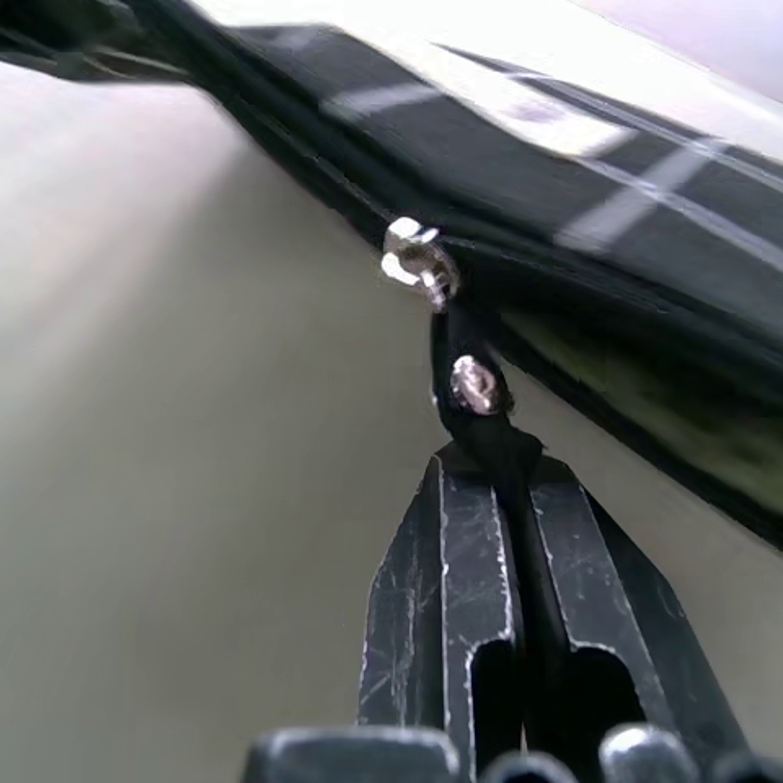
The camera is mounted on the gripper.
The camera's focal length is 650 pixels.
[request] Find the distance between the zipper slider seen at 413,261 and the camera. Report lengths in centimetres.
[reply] Close to 9 cm.
